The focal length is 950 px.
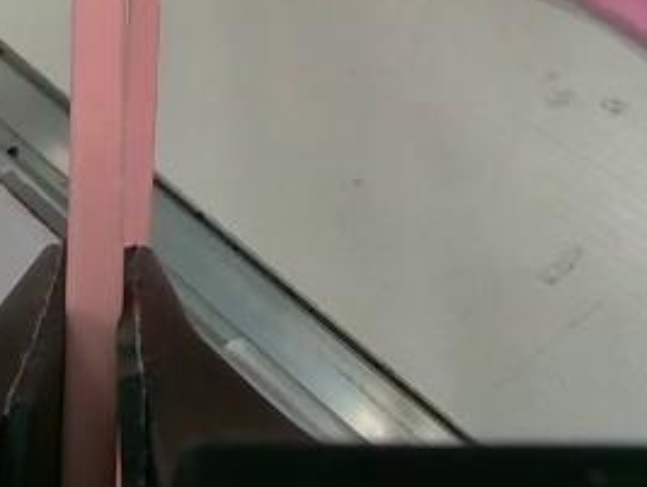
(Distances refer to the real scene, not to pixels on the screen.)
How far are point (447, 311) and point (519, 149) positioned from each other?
0.06m

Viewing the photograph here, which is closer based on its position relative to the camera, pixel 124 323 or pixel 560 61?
pixel 124 323

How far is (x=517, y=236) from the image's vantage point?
309 millimetres

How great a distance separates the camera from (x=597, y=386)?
29.8 cm

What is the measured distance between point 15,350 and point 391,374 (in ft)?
0.74

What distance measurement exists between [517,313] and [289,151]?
0.297 feet

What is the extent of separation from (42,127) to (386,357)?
0.517 ft

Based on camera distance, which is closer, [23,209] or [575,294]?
[575,294]

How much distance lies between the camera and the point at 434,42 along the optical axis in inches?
12.73

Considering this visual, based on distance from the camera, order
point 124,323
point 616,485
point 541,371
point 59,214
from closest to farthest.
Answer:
point 616,485 < point 124,323 < point 541,371 < point 59,214

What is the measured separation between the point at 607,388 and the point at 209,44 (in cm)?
17.3

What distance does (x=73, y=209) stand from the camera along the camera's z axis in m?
0.11

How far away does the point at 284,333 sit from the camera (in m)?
0.33

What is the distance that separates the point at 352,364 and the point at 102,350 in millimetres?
213

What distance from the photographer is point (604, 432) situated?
0.30 metres

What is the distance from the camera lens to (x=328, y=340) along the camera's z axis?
321 mm

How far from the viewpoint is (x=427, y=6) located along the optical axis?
0.33 m

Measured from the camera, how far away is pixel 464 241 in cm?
31.3

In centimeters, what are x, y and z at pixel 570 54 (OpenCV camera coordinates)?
(7.6, -6.0, 31.2)

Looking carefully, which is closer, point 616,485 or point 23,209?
point 616,485

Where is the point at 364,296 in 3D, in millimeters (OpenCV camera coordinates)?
(12, 17, 318)

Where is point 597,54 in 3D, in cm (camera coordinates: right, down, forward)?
(8.4, -5.9, 31.1)

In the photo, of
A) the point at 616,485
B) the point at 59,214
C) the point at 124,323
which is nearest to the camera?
the point at 616,485
